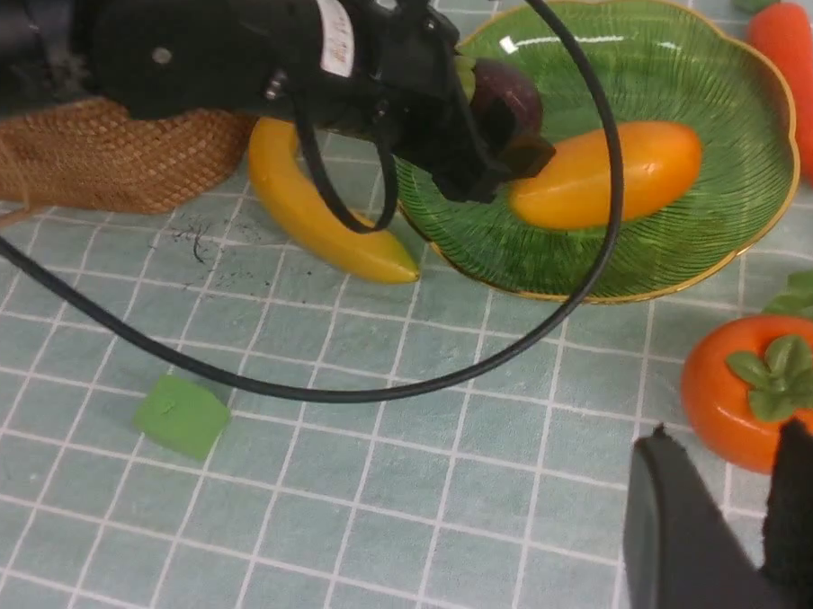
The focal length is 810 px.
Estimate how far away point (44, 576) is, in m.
0.47
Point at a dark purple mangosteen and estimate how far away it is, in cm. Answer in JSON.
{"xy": [507, 92], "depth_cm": 42.6}
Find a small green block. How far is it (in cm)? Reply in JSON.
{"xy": [183, 416], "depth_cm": 46.9}
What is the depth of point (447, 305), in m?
0.51
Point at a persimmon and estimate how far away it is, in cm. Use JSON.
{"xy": [776, 390], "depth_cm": 39.5}
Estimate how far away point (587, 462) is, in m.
0.45
